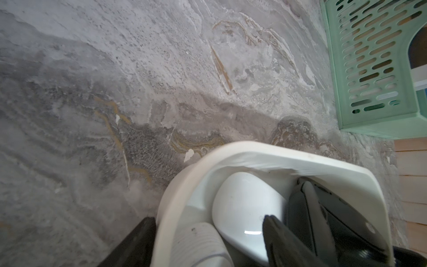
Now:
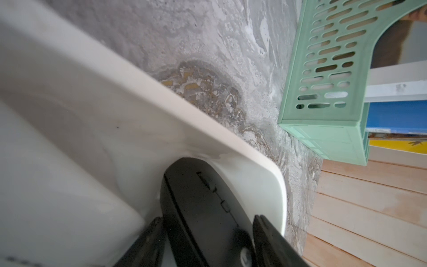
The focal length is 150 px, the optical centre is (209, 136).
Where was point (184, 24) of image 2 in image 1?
[273, 102]
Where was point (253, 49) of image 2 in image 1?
[307, 89]
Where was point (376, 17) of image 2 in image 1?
[400, 30]
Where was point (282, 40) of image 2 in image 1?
[321, 69]
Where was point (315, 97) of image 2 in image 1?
[367, 101]
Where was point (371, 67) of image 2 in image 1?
[411, 67]
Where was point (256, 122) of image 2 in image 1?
[325, 136]
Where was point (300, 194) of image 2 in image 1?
[381, 182]
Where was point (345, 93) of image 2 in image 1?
[396, 92]
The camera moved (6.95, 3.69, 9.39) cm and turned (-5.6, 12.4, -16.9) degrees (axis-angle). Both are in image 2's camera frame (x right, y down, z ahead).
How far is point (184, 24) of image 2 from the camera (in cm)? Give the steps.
In image 1: (273, 102)
Lens distortion: small, but non-square pixels can throw off triangulation
Depth by eye ≈ 11.0 cm
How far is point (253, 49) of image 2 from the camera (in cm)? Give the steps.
In image 1: (307, 89)
Lens distortion: small, but non-square pixels can throw off triangulation
Depth by eye ≈ 16.6 cm
